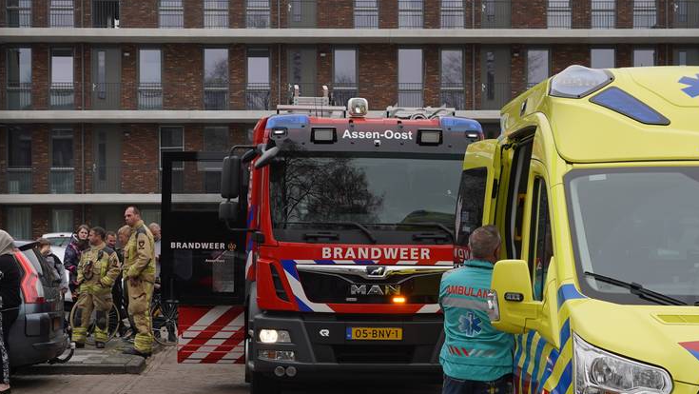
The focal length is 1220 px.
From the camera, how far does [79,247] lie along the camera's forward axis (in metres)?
21.9

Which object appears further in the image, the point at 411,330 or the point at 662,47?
the point at 662,47

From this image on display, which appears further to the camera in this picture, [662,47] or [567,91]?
[662,47]

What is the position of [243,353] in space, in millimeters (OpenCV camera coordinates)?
(-1246, 1849, 14431)

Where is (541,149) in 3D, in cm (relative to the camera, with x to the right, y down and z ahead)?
(108, -26, 684)

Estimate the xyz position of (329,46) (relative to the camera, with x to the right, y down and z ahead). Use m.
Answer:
(-0.73, -5.61, 45.80)

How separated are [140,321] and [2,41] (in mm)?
30550

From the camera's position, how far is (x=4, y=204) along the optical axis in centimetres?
4561

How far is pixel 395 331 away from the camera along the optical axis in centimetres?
1218

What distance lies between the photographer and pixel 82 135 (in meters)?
45.9

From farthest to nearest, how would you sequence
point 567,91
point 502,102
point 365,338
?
point 502,102 → point 365,338 → point 567,91

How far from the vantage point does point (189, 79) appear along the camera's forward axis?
45733 millimetres

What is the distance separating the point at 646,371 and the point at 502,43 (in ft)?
135

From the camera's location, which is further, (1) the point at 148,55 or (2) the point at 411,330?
(1) the point at 148,55

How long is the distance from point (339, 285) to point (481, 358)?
509cm

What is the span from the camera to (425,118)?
13190mm

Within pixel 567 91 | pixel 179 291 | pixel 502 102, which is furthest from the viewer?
pixel 502 102

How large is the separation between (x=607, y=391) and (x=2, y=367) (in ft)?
33.0

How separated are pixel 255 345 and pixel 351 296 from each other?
117cm

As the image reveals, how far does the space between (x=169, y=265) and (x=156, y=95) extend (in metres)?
32.0

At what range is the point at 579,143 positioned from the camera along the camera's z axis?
21.4 feet

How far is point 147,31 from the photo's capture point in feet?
148

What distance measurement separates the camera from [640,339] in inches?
208
